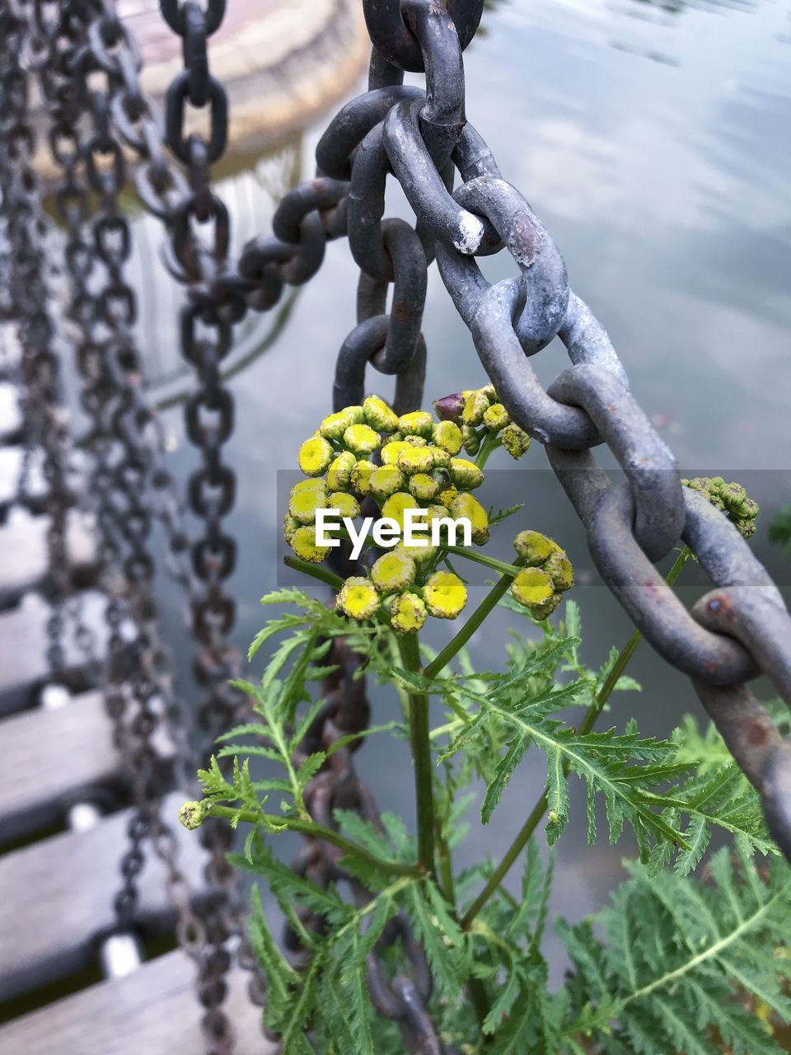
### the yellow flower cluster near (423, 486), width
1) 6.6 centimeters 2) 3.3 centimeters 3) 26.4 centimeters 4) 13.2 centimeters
1

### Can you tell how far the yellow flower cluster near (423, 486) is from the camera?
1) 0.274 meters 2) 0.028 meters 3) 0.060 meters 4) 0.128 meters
1

